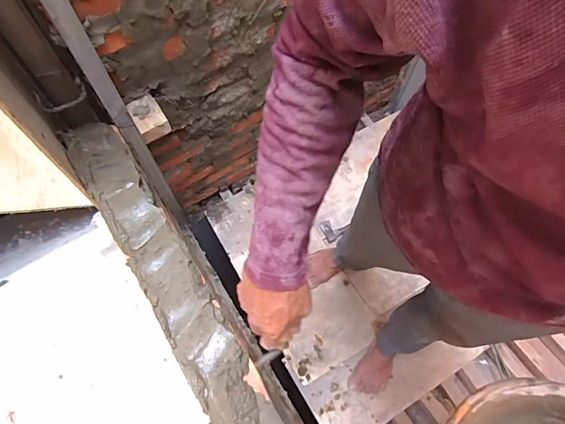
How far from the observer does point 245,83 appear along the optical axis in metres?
0.946

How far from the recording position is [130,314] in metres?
1.046

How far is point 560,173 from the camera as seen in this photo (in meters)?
0.200

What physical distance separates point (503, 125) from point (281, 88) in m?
0.202

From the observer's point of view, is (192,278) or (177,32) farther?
(177,32)

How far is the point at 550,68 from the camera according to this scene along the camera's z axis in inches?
6.71

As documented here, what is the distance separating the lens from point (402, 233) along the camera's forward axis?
47.1 cm

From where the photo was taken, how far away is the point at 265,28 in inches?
32.89

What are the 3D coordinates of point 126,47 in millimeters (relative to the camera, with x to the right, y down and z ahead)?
(-274, -289, 669)

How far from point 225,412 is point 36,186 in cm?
89.5

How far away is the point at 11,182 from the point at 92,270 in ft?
1.070

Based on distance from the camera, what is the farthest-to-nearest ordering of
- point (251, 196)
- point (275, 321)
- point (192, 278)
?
point (251, 196)
point (192, 278)
point (275, 321)

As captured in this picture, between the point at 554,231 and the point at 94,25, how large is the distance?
0.666m

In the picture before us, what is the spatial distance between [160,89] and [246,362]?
1.861ft

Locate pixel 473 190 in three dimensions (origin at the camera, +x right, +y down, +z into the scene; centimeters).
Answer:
(14.4, -1.6, 29.1)

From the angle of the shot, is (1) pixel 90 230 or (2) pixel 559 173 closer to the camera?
(2) pixel 559 173

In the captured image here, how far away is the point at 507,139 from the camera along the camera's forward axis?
207 mm

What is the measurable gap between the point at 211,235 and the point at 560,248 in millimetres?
1214

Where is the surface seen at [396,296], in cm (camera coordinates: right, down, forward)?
(35.8, 26.5, 120.6)

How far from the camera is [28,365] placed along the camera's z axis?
38.48 inches

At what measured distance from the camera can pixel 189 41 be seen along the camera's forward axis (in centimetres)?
73.9

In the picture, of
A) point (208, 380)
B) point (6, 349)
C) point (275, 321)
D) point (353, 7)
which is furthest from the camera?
point (6, 349)

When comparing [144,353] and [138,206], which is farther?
[144,353]
